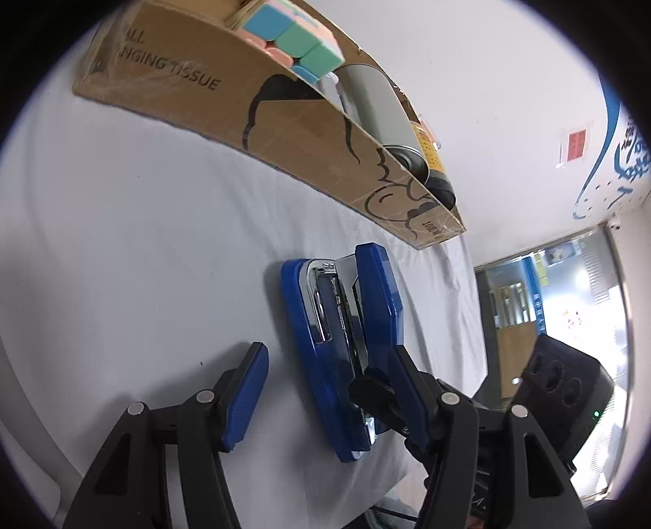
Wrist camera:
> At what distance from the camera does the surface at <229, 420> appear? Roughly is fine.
0.07 meters
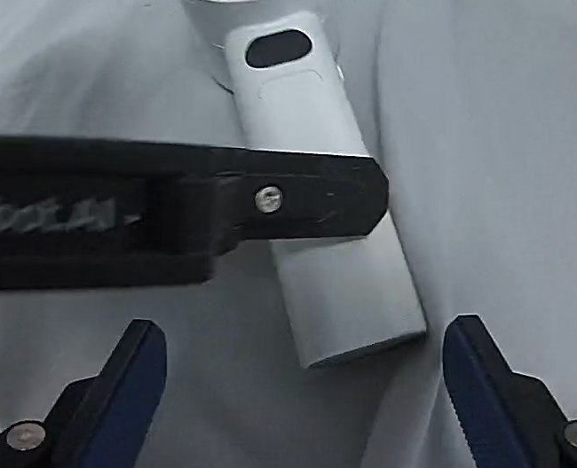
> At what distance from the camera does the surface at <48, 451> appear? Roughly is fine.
0.07 meters
